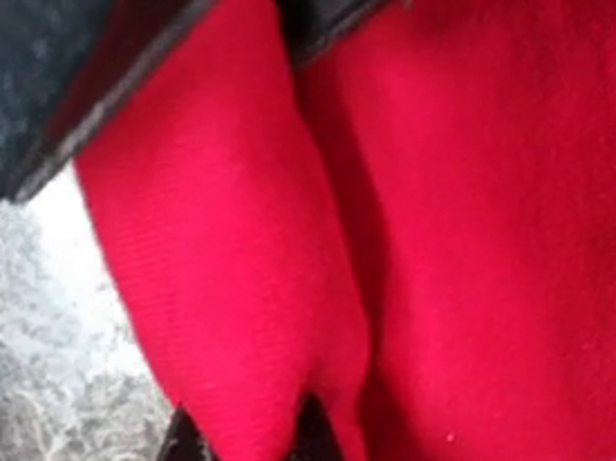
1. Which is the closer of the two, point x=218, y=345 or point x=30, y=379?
Point x=218, y=345.
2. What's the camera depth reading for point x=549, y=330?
About 98 mm.
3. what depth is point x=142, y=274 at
About 73 mm.
